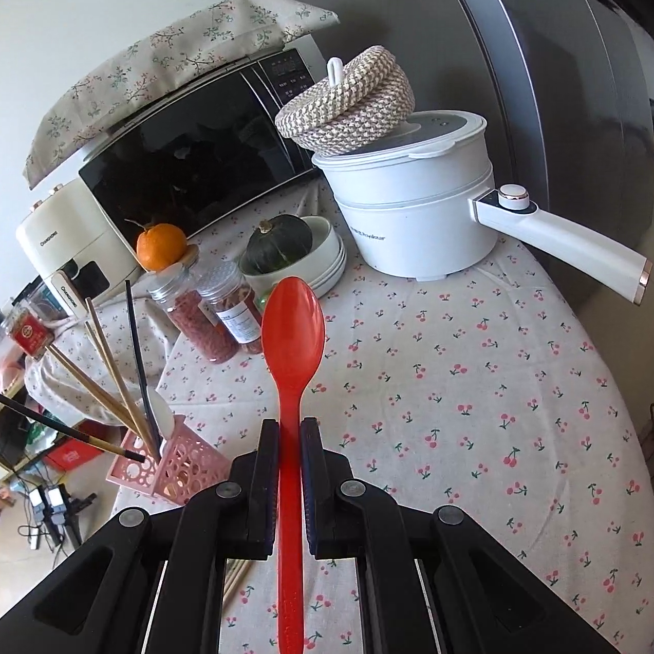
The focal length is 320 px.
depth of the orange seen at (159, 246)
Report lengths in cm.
42.6 centimetres
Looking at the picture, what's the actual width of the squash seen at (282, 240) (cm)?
10.1 centimetres
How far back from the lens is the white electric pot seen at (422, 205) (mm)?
293 millimetres
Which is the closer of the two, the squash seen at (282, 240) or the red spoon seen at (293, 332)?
the red spoon
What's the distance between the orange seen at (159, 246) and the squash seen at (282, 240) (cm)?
18.4 centimetres
